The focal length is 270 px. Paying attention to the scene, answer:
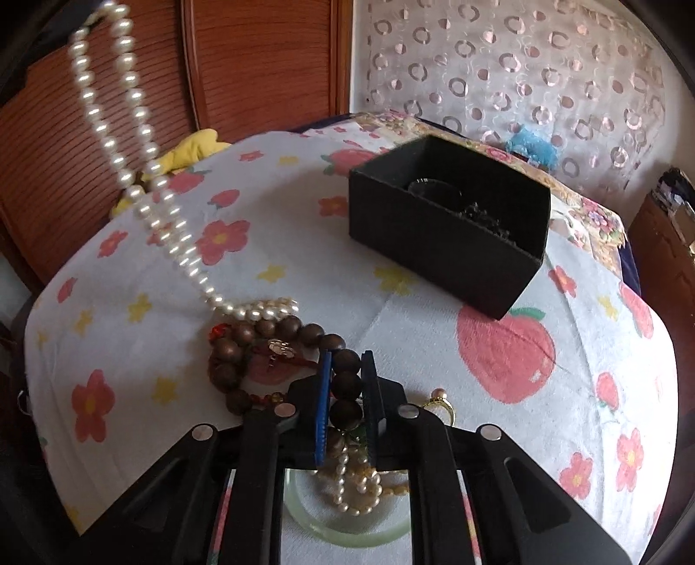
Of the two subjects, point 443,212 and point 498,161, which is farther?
point 498,161

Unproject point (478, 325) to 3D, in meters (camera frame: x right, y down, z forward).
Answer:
(0.084, 0.021, 0.154)

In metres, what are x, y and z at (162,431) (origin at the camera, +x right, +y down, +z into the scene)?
(-0.103, 0.077, 0.108)

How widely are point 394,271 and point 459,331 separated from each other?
60mm

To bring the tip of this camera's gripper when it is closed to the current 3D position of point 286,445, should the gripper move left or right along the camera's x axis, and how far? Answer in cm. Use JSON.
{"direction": "left", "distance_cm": 1.8}

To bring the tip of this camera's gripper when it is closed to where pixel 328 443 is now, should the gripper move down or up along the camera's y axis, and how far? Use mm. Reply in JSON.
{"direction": "down", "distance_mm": 29}

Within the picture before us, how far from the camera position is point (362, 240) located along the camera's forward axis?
0.191 m

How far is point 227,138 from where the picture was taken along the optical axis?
0.749 metres

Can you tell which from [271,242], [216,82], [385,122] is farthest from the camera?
[385,122]

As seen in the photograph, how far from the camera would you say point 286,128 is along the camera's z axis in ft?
3.108

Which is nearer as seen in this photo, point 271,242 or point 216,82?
point 271,242

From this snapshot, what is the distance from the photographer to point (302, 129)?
0.897 m

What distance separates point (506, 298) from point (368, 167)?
0.122 meters

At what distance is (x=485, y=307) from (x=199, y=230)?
23.7 centimetres

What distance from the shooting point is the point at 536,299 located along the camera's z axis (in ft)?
0.548

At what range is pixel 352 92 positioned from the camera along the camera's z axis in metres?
1.773

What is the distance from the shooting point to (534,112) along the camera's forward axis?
44.99 inches

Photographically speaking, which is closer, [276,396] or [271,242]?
[276,396]

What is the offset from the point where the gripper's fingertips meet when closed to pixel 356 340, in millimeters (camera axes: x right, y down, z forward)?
(5, -10, 19)

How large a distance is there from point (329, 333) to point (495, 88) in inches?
79.24

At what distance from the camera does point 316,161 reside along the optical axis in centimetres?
28.6

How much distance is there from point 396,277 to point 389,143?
3.200 ft

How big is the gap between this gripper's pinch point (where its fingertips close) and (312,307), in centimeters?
4.8

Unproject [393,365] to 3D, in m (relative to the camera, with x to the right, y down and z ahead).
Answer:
(0.025, 0.039, 0.139)

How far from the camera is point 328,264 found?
183 mm

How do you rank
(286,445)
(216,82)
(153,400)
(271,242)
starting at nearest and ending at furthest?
(286,445) < (153,400) < (271,242) < (216,82)

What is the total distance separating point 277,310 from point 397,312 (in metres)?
0.071
